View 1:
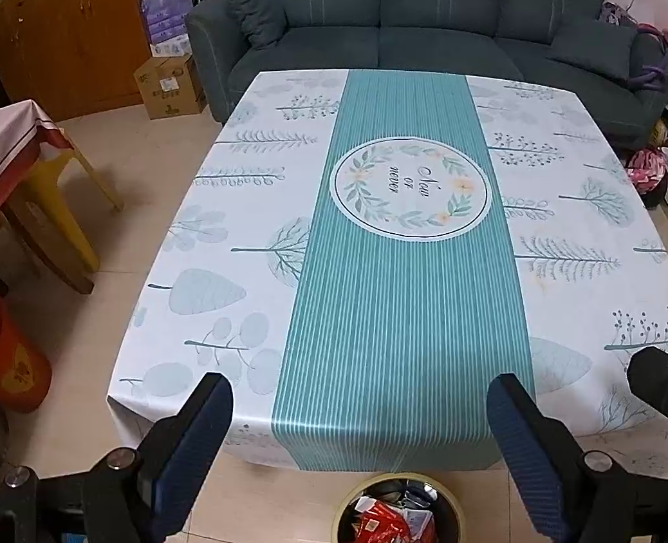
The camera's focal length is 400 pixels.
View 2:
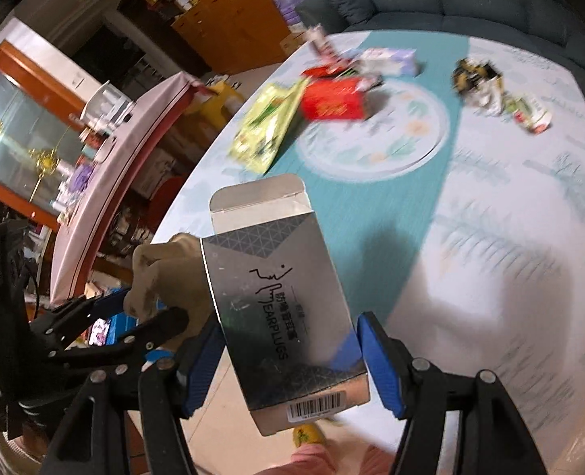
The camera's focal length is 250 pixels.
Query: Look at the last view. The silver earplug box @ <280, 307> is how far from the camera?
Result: 111 mm from the camera.
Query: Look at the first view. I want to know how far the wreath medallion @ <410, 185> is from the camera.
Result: That's 484 mm.
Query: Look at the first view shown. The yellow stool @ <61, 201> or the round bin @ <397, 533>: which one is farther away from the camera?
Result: The yellow stool, it's more distant.
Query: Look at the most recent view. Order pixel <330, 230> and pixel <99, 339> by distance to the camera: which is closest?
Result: The closer one is pixel <330, 230>.
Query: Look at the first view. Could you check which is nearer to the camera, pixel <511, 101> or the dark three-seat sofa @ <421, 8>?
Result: Closer: pixel <511, 101>
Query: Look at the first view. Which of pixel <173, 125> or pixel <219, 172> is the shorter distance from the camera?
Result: Pixel <219, 172> sits closer.
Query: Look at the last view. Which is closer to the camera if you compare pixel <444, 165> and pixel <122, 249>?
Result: Looks like pixel <444, 165>.
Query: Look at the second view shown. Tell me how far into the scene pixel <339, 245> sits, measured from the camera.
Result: Depth: 233 mm.
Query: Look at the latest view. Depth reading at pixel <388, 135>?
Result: 260 mm.
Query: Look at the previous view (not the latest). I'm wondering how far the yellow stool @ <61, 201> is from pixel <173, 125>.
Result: They're about 936 mm apart.
